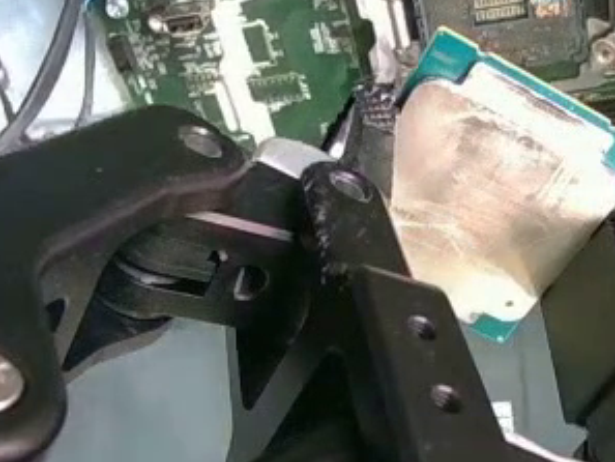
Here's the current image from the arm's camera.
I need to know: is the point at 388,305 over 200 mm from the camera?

nope

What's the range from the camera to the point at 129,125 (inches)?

4.1 in

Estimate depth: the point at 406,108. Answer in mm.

137 mm

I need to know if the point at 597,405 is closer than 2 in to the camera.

nope

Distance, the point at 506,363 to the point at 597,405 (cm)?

14.6 cm

